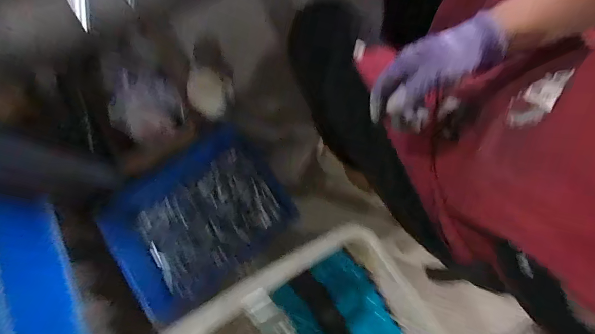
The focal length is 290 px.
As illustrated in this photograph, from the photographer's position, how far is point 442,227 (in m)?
0.364

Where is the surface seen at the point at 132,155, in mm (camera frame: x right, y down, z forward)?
(-431, -31, 761)

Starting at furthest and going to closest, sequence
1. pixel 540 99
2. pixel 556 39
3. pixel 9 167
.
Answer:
pixel 9 167, pixel 556 39, pixel 540 99

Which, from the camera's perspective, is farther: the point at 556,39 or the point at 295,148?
the point at 295,148

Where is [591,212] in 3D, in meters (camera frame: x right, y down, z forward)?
(0.162, 0.025, 0.161)

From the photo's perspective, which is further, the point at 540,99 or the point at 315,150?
the point at 315,150

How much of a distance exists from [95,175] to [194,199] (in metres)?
0.242

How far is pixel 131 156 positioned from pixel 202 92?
0.816 feet

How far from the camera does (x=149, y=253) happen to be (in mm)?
750

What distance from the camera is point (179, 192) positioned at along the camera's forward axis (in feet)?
2.611

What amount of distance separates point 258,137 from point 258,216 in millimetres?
220

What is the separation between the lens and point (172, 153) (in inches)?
30.97

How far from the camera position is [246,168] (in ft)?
2.685

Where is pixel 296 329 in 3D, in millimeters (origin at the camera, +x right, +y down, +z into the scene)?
(-2, 405, 728)

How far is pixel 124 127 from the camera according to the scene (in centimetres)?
74.6

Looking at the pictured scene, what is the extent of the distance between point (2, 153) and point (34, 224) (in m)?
0.165

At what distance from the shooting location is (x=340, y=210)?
32.37 inches

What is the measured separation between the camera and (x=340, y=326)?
2.437 feet

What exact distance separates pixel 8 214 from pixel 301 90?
2.156 ft

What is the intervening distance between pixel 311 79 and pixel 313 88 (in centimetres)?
1.8

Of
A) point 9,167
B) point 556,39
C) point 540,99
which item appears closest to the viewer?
point 540,99

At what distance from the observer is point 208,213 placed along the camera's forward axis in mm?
800
